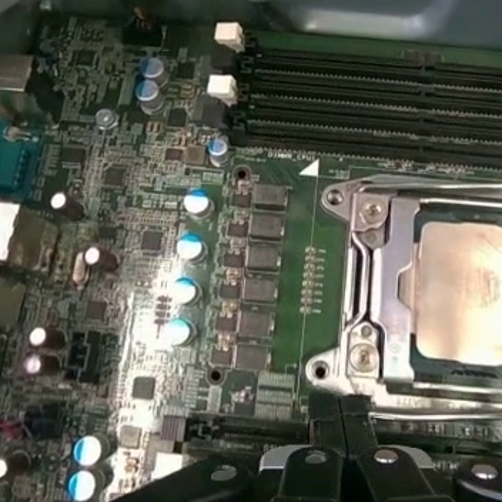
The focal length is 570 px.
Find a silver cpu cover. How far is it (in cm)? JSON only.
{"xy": [477, 300], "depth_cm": 17.4}
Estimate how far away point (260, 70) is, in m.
0.201
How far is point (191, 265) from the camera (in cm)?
18.3
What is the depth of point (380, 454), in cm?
11.5
